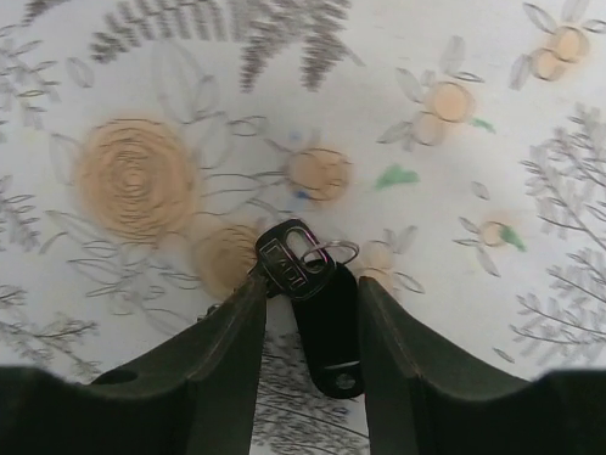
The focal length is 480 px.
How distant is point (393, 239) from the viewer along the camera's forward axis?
0.493 feet

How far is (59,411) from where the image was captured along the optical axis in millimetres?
38

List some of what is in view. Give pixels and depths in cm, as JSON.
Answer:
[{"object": "black tag", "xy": [329, 326], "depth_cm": 15.6}]

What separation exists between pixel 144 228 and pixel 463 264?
10.2 cm

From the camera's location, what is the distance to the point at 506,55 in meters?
0.136

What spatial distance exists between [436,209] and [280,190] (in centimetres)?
4.9

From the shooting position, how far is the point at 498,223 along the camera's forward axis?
0.483 ft

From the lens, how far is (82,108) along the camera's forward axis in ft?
0.480

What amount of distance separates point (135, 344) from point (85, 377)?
0.076 ft

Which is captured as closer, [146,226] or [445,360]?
[445,360]

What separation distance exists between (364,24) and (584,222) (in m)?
0.090

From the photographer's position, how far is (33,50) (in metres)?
0.143

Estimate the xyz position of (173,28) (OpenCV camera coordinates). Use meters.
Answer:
(-0.038, -0.058, 0.139)

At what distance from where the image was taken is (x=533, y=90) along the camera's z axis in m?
0.137

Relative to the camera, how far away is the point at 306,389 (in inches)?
6.48

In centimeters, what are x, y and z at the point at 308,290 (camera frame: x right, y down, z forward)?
(0.2, 2.0, 15.3)

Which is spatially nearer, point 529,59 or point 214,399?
point 214,399
